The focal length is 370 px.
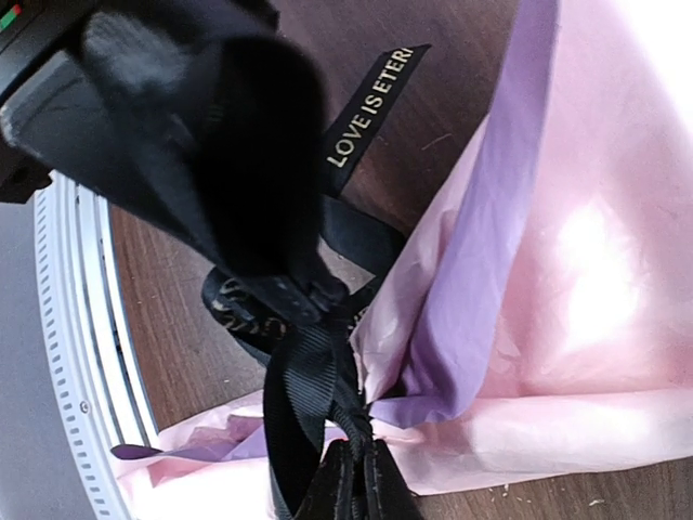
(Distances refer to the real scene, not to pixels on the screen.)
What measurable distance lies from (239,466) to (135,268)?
0.170 metres

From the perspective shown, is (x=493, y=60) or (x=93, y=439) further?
(x=93, y=439)

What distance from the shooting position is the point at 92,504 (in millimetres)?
217

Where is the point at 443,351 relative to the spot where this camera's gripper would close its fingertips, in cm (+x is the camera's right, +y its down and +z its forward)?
(2.7, -2.5, 2.0)

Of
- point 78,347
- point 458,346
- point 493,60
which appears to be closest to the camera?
point 458,346

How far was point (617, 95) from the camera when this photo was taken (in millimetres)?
113

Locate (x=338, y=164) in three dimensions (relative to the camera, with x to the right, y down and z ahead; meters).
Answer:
(-0.008, -0.053, 0.203)

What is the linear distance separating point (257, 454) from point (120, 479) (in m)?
0.091

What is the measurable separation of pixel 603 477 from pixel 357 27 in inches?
12.29

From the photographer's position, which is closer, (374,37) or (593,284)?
(593,284)

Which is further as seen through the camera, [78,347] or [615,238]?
[78,347]

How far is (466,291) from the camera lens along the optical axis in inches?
3.76

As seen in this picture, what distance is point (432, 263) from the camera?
0.133m

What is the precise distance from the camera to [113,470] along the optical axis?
0.215 metres

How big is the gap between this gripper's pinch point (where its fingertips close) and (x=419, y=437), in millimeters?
39

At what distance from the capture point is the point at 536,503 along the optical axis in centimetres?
14.6

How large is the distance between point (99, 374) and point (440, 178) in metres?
0.282

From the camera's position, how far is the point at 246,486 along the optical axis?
0.130m

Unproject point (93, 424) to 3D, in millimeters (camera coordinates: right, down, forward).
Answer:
(-209, 135, 225)

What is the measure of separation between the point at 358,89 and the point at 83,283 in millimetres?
262

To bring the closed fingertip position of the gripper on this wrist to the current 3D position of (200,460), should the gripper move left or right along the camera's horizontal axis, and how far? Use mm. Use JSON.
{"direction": "left", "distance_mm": 69}

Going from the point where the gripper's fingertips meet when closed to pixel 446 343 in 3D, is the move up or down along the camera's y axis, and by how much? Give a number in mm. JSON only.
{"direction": "up", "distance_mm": 28}

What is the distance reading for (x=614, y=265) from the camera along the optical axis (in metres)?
0.109

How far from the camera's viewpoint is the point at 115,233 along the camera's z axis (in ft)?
0.808

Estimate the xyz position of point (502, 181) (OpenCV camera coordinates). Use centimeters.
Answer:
(3.4, -1.7, 7.6)

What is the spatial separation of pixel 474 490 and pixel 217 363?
0.533 feet

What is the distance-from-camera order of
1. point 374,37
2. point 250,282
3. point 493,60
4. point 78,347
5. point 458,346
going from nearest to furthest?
1. point 250,282
2. point 458,346
3. point 493,60
4. point 374,37
5. point 78,347
